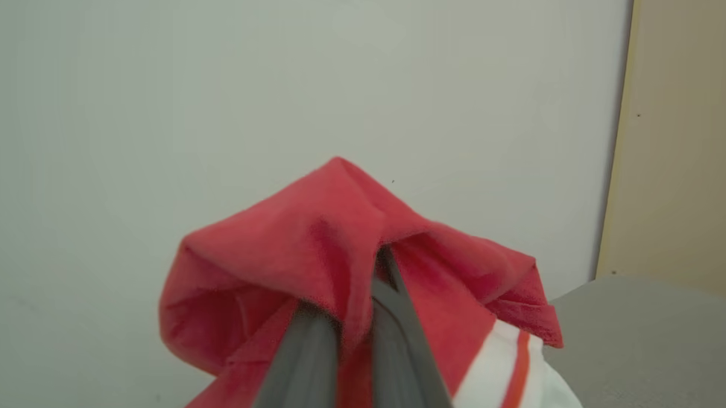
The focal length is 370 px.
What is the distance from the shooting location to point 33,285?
332 millimetres

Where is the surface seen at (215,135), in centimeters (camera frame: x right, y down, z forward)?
(-15.7, -7.3, 38.1)

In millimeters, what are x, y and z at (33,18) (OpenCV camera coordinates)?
(-282, -159, 297)

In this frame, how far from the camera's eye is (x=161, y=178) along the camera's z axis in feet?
1.185

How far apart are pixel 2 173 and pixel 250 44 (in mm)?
257

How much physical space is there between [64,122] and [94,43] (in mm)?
76

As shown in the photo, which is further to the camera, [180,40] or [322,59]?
[322,59]

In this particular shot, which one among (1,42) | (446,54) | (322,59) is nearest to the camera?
(1,42)

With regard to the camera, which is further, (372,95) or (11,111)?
(372,95)

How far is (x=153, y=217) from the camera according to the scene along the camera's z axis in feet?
1.203

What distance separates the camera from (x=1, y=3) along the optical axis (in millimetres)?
285

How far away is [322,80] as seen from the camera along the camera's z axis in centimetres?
44.1

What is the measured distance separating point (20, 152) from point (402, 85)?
42.5 centimetres

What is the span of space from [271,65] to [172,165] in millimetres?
152

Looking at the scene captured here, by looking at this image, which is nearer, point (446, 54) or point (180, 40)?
point (180, 40)

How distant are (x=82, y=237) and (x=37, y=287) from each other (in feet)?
0.214

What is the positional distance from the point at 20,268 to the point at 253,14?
339 millimetres

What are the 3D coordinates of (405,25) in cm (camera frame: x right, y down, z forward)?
(5.6, -24.2, 49.0)

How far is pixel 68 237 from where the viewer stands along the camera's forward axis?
0.334 m

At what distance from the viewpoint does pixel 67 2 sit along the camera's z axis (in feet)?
1.002

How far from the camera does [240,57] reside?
0.383 m

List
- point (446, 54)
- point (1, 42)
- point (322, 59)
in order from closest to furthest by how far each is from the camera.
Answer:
point (1, 42), point (322, 59), point (446, 54)

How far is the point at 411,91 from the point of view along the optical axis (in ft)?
1.697
